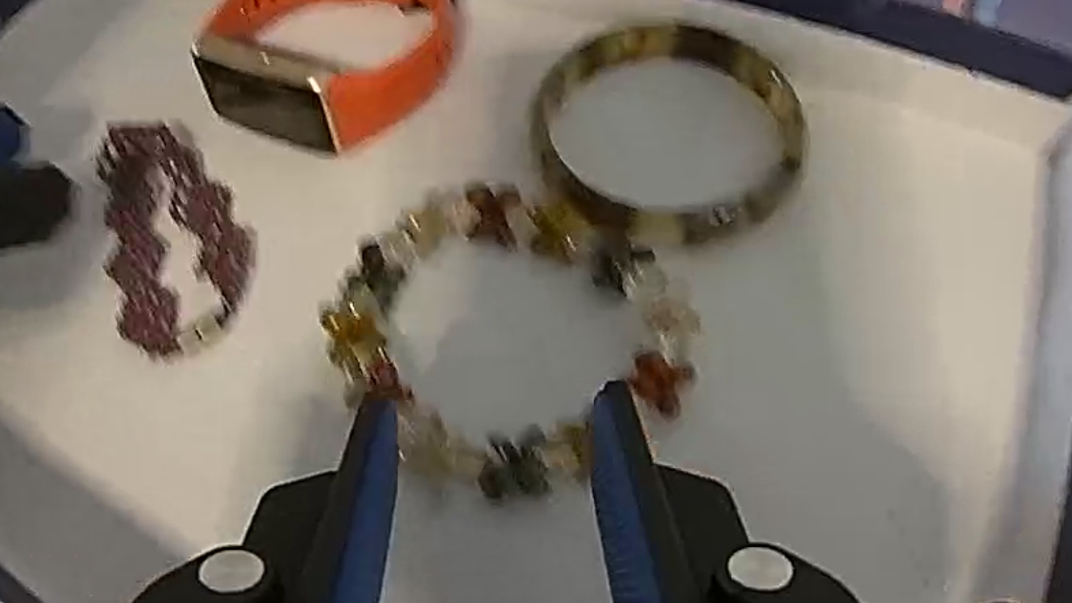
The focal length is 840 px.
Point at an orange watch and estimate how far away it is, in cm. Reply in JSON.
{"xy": [298, 100], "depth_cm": 18.4}
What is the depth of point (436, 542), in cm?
13.9
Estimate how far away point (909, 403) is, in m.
0.14
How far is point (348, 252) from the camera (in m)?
0.18
